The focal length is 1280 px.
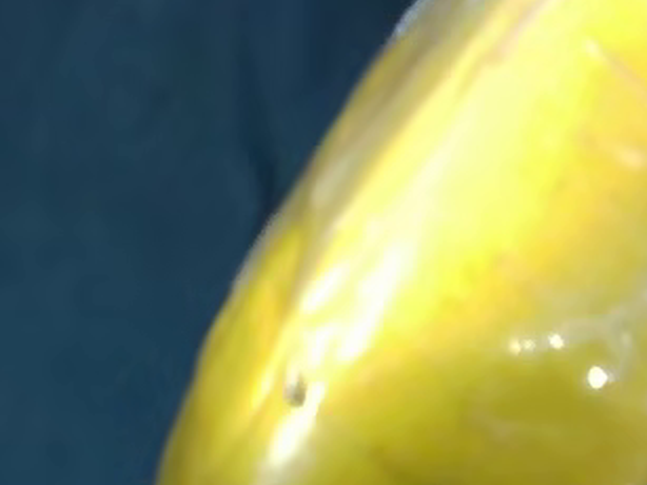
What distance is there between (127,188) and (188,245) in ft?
0.061

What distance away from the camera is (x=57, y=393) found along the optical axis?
0.290 metres

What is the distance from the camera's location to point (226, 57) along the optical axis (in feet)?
0.932

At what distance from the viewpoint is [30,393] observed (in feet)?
0.953

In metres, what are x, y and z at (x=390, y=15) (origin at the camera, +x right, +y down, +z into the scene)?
(0.014, -0.049, 0.283)

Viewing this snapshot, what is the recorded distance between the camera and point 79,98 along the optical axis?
11.20 inches

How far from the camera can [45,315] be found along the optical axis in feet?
0.948

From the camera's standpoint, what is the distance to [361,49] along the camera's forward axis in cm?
28.4

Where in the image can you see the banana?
(481, 336)

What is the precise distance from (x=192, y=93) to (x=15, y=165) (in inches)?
1.69

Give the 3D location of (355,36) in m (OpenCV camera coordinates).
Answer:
(0.007, -0.045, 0.284)

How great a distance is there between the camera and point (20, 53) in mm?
283

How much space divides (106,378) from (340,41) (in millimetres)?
92

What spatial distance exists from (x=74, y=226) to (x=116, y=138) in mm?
22

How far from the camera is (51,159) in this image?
0.286 metres
